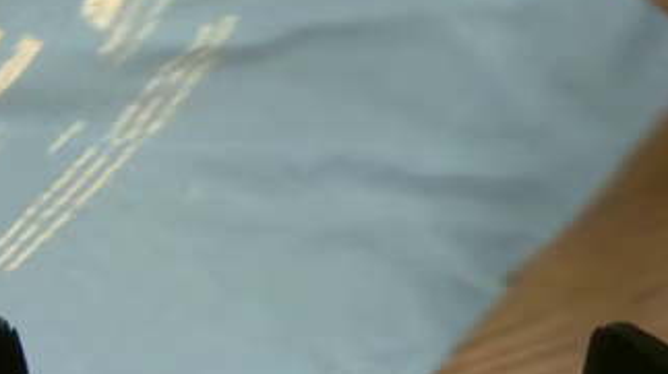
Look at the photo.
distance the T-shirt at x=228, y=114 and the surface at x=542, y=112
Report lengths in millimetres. ~157 mm
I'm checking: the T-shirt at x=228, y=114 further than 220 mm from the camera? yes
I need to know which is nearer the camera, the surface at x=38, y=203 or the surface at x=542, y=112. the surface at x=542, y=112
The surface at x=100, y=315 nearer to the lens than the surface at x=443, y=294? no
